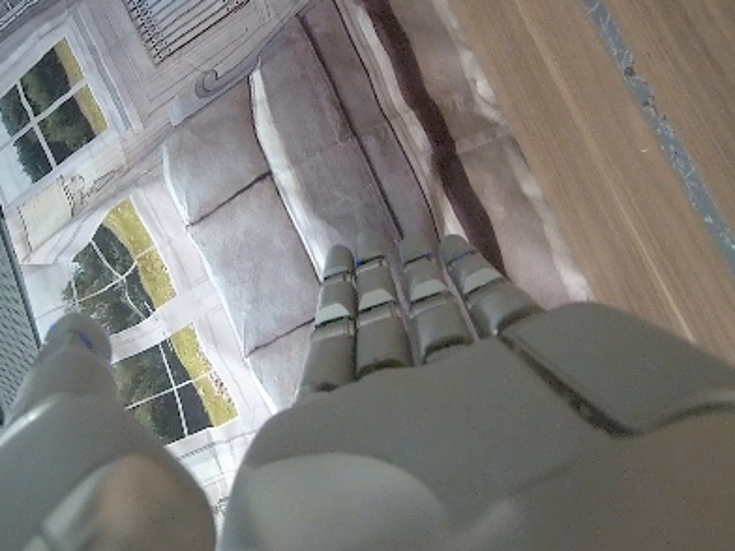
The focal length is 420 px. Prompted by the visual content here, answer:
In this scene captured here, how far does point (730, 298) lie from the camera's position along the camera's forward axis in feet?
0.961

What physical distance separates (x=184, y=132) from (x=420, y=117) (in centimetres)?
33.7

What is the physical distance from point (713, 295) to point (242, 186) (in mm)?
490

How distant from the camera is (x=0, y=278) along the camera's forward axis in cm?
135.1

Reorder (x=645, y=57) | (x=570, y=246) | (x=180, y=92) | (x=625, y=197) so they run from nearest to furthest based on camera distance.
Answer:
1. (x=645, y=57)
2. (x=625, y=197)
3. (x=570, y=246)
4. (x=180, y=92)

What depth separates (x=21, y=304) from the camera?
1.387 metres

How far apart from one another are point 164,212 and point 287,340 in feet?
0.815

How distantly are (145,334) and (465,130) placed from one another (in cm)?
54.2

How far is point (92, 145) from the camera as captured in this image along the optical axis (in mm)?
666

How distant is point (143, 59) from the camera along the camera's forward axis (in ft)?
2.157

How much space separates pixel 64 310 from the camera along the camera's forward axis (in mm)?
679

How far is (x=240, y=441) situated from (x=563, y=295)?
0.469 meters

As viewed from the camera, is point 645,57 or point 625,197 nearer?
point 645,57

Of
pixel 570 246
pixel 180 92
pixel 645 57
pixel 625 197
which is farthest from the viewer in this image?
pixel 180 92

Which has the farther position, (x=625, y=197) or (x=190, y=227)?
(x=190, y=227)

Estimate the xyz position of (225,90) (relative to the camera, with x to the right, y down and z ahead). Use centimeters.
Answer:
(-20.7, -24.6, 59.2)

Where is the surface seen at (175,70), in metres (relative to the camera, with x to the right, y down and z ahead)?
(-0.310, -0.302, 0.649)

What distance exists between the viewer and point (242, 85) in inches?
22.72

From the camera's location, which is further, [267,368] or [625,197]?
[267,368]

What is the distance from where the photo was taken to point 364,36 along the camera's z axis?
55.8 cm

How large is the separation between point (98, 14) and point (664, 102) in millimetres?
810

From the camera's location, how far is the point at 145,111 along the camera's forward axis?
65.2 centimetres

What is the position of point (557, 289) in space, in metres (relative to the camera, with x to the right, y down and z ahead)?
(0.232, 0.016, 0.538)
